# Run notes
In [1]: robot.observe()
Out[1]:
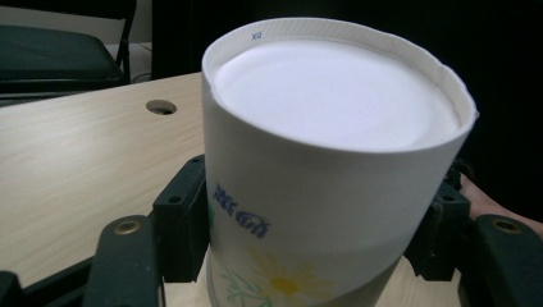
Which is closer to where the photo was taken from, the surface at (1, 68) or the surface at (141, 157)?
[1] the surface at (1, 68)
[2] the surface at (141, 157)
2

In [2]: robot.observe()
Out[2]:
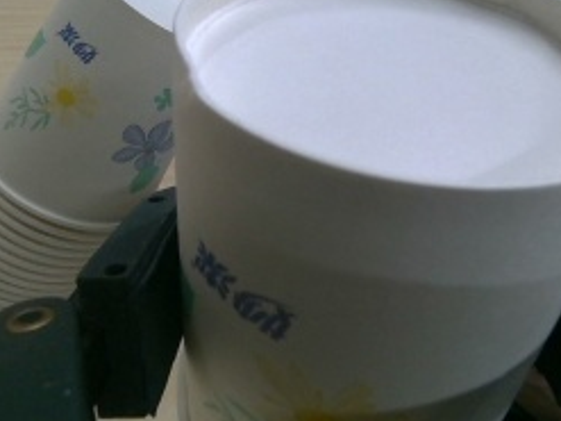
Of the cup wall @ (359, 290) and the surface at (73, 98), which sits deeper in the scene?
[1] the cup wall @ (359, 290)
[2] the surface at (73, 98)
2

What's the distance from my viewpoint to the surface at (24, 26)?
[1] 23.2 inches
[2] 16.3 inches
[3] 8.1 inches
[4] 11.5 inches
2

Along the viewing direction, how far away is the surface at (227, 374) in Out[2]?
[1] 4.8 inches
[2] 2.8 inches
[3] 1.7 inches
2

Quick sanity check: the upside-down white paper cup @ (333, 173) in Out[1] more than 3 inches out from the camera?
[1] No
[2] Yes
1

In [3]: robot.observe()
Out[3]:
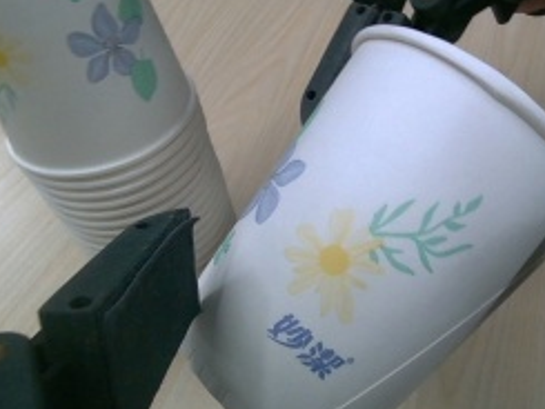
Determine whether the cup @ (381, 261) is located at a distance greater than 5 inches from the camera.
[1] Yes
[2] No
2

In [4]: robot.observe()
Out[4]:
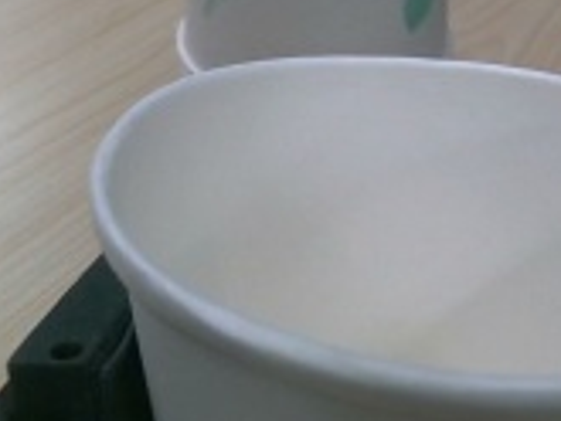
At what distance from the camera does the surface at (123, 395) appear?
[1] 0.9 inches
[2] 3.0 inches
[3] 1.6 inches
2

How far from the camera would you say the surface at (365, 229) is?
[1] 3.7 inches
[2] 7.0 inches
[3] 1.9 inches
1

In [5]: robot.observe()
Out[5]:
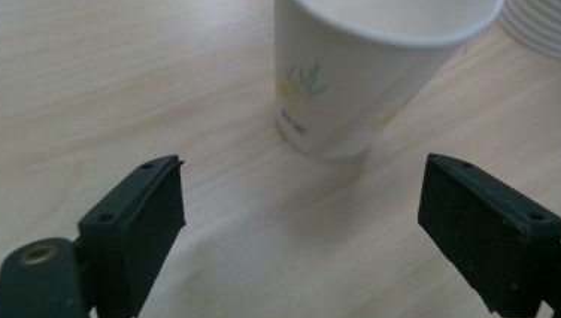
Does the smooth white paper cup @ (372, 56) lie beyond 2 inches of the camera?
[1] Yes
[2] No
1

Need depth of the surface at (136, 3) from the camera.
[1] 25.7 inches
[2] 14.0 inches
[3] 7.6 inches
3

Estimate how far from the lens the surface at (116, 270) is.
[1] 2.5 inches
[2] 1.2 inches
1

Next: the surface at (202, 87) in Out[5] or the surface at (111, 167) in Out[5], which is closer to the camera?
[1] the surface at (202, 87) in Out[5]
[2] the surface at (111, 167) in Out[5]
2

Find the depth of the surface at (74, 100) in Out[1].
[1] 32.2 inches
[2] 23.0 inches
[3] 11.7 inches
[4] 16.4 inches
4

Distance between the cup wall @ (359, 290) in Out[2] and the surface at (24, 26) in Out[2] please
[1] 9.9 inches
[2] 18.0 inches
2

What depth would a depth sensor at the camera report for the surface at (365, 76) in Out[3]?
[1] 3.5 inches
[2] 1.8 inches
1

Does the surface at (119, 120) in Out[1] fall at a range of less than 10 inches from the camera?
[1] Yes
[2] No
2

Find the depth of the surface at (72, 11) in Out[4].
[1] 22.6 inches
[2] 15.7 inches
2

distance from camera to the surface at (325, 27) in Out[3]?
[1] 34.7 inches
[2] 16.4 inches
2

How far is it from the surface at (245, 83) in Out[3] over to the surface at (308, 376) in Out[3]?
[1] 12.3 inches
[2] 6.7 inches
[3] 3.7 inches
1

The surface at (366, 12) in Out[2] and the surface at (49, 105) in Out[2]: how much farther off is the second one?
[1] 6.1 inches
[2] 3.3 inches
2

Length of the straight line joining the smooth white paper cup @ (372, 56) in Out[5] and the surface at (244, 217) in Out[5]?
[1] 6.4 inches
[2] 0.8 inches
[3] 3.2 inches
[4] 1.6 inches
3

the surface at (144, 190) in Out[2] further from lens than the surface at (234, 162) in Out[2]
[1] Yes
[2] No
1

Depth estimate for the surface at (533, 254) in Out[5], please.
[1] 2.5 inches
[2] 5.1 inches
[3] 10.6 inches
1

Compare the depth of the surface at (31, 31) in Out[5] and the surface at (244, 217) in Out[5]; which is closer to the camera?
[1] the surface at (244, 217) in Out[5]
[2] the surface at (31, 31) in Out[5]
1

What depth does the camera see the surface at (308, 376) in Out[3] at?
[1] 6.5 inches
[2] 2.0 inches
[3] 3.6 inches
3

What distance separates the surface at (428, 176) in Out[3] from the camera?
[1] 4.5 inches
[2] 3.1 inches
2

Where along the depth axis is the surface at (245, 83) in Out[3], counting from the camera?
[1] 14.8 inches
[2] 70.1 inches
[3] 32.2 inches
1

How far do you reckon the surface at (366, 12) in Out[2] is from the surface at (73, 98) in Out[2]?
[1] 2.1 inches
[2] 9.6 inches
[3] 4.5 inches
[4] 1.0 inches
3

